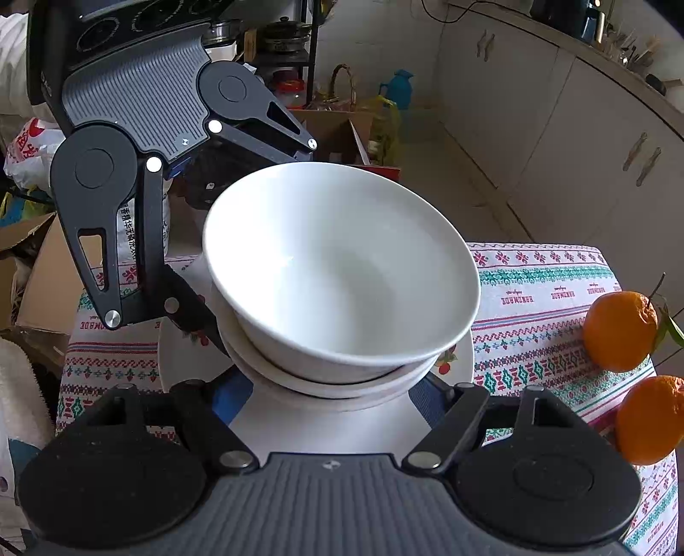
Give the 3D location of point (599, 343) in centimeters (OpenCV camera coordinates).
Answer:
(24.4, 4.6, 21.1)

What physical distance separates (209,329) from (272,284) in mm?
39

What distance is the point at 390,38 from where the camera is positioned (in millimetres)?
1172

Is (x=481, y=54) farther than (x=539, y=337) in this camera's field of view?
Yes

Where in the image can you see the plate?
[188,368]

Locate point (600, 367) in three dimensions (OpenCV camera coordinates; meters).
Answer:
(0.258, 0.070, 0.217)

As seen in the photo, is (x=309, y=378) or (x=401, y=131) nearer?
(x=309, y=378)

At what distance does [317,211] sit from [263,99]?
8.1 cm

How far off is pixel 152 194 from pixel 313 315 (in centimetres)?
8.9

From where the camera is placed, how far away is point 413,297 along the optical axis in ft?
0.44

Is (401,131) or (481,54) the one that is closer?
(481,54)

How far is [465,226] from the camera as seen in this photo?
1.16 metres

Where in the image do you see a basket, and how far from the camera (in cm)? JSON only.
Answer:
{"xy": [342, 86], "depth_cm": 128.4}

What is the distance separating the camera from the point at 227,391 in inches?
4.19

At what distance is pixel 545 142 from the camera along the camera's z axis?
0.83 metres

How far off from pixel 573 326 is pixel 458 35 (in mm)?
1547

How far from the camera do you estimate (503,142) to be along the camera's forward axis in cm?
104.5

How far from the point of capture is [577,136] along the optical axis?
687 millimetres

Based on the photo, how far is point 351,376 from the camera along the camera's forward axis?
0.09 meters

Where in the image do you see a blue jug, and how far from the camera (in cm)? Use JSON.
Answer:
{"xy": [400, 90], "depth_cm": 127.2}
